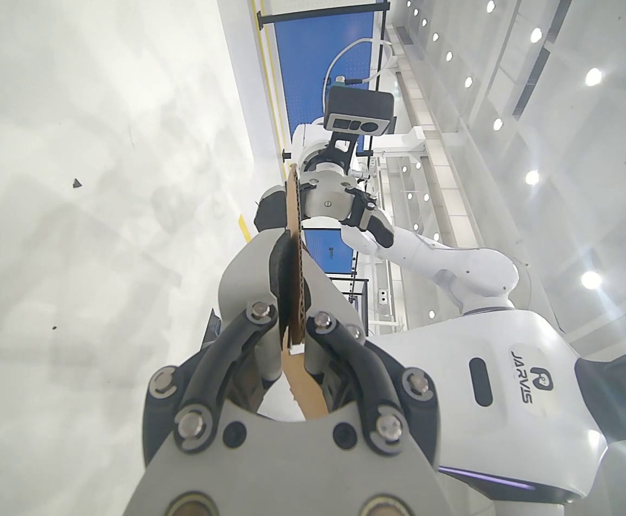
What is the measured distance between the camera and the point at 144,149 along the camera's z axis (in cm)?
26.5

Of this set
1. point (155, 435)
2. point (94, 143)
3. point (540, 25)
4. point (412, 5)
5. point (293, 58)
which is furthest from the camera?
point (412, 5)

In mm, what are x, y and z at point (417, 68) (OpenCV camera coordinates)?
(2782, -5002, 6741)

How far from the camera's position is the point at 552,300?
3953mm

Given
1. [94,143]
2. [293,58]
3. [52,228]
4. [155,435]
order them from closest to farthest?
[155,435] → [52,228] → [94,143] → [293,58]

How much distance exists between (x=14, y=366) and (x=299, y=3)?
306.7 cm

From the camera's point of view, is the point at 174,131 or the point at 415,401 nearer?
the point at 415,401

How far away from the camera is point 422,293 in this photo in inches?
218.01

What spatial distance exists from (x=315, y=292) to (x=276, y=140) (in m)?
3.508

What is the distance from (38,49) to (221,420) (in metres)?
0.268

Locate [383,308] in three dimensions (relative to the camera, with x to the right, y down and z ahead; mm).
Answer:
(1460, 1052, 5555)

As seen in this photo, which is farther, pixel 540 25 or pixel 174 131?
pixel 540 25

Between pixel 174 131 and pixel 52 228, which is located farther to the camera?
pixel 174 131

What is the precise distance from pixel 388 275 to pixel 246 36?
193.39 inches

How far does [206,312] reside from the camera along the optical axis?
0.447m

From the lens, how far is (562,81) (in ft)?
12.211

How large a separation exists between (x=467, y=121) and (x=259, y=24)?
5.395 m

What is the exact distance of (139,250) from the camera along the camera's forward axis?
269 millimetres

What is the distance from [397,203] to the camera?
6.495m

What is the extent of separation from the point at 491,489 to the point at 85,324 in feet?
1.877

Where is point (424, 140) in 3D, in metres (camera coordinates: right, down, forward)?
(2.639, -2.784, 6.207)

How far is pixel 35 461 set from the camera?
15.7 cm

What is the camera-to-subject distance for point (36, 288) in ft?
0.533
